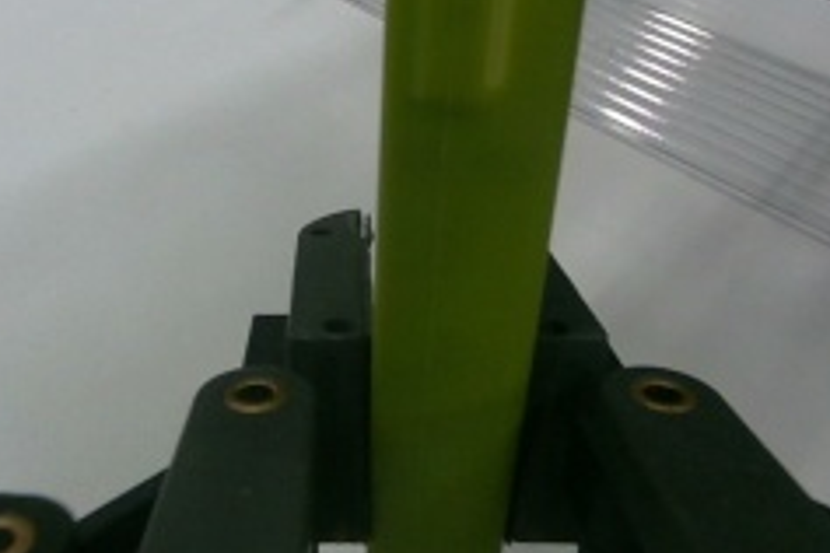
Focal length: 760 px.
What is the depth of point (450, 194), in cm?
6.4
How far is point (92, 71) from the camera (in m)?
0.286
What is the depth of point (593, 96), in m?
0.292
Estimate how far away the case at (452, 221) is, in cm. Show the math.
Actual size: about 1.5 cm
Edges: (381, 218), (552, 227)
Size in the image = sqrt((552 - 381)^2 + (227 - 218)^2) = 171 px
Depth = focal length * actual size / size in the image = 760 * 1.5 / 171 = 6.7 cm
